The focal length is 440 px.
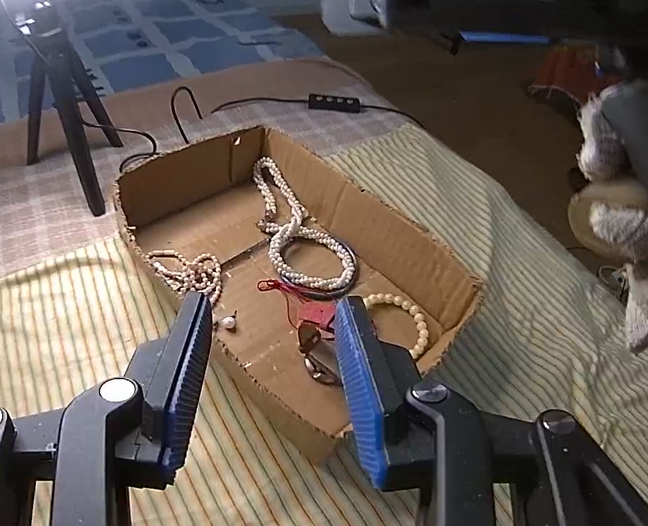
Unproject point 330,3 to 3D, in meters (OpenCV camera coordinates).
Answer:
(0.004, -0.094, 0.144)

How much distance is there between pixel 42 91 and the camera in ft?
1.12

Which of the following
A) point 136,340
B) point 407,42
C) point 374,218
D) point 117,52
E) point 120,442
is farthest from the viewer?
point 407,42

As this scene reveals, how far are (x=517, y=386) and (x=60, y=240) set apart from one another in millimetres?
408

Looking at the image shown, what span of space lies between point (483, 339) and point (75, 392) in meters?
0.32

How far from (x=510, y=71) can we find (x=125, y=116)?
177.6cm

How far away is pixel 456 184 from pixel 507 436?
44.2 cm

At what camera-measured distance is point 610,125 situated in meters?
0.11

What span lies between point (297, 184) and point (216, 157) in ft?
0.26

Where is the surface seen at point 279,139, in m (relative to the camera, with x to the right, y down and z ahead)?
(-0.041, -0.115, 0.404)

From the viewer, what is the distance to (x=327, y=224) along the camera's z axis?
40.5cm

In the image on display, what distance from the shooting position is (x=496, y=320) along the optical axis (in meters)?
0.37

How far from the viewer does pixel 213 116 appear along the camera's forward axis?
51.1cm

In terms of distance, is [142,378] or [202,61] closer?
[142,378]

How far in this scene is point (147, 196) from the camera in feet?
1.16

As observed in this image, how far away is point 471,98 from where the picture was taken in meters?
1.46

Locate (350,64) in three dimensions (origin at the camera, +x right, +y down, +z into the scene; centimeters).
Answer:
(10.7, -70.7, 148.5)

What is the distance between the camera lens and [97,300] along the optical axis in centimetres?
31.4

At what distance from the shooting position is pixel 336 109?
0.56m

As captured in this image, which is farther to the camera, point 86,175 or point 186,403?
point 86,175

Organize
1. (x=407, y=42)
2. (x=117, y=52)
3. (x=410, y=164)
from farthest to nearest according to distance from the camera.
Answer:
(x=407, y=42) > (x=117, y=52) > (x=410, y=164)

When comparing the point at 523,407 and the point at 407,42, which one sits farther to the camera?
the point at 407,42

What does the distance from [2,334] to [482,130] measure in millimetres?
1361
